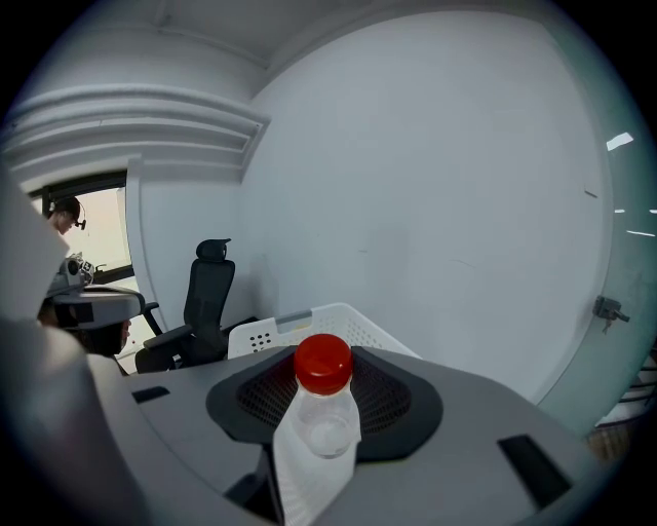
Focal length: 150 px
Point to a red cap, then give the depth in centimetres. -> <323, 364>, 8.7 centimetres
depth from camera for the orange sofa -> I don't see an orange sofa.
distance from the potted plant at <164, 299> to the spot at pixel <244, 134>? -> I can't spot any potted plant.
What distance is the spot at pixel <211, 284> from the camera at? -> 88.5 centimetres
